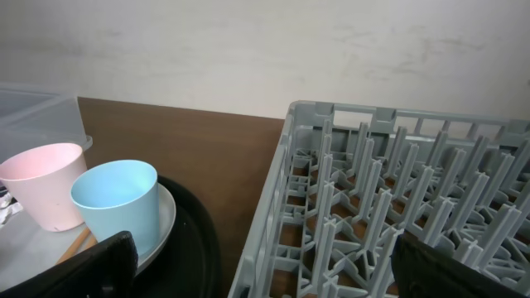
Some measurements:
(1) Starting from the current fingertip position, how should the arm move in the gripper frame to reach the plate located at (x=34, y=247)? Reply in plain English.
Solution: 0.253 m to the left, 0.150 m down and 0.148 m forward, gripper frame.
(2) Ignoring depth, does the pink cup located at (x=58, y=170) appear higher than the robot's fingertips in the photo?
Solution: Yes.
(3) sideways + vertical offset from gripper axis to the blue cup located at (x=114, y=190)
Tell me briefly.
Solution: It's 0.161 m to the left and 0.090 m down.
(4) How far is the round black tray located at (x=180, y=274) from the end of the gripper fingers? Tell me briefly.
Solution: 0.214 m.
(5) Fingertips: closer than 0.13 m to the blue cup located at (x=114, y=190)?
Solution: no
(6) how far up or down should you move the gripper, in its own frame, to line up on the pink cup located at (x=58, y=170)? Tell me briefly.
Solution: The gripper should go 0.062 m down.
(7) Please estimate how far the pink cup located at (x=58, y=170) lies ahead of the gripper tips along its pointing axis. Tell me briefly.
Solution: Estimated 0.163 m.
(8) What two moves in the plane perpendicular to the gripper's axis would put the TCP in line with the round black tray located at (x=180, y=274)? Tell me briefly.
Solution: Shift 0.083 m to the left and 0.156 m down.
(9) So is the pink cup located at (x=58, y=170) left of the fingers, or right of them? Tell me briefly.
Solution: Left.
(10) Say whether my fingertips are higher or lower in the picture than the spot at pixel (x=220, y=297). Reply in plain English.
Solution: The fingertips are higher in the picture.
